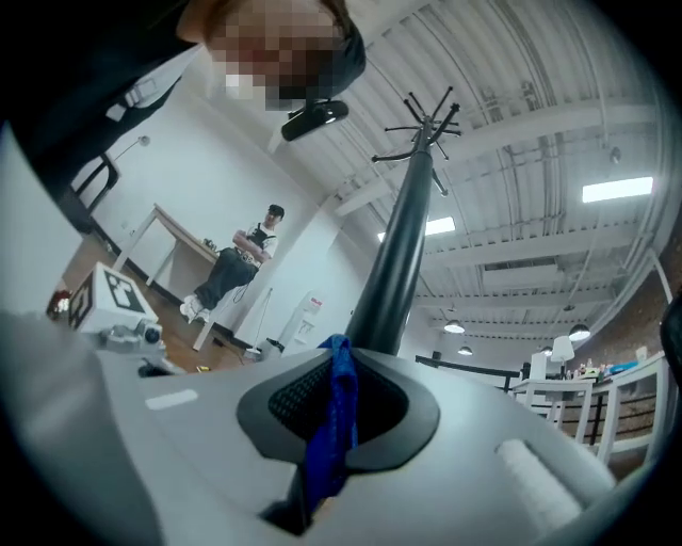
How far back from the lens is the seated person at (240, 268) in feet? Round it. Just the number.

4

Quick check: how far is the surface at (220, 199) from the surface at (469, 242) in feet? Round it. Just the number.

13

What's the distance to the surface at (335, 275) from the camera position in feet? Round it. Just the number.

10

